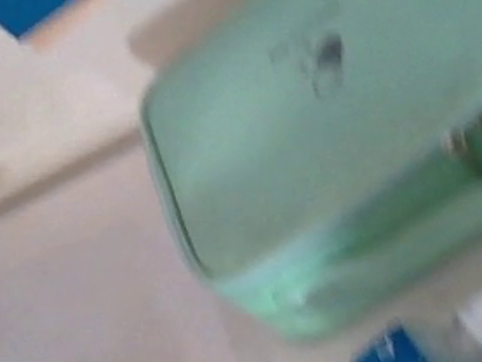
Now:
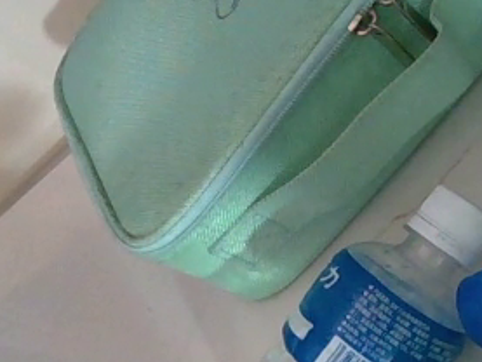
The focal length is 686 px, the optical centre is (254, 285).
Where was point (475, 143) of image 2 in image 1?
out of view
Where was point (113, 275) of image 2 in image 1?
[153, 284]
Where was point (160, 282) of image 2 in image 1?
[201, 302]
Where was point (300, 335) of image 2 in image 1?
out of view
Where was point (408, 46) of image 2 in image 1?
out of view
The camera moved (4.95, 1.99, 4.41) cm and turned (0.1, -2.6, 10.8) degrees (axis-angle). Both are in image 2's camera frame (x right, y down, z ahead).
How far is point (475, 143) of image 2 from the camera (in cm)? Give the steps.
Same point in image 1: out of view, so can't triangulate
Depth by eye ≈ 31.2 cm
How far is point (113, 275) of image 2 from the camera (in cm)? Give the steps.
Same point in image 1: (153, 284)
Lens distortion: small
Corrected for the turn = (153, 284) rotated by (-0.1, 2.6, -10.8) degrees = (186, 301)
Disparity in x = 186 − 113 = 73 px
Pixels from centre = 186 − 254 = -68 px
Depth = (focal length × move right − pixels from centre × move ahead) / disparity = (686 × 4.95 − (-68) × 4.41) / 73 = (3395.7 − (-299.88)) / 73 = 3695.58 / 73 = 50.6 cm
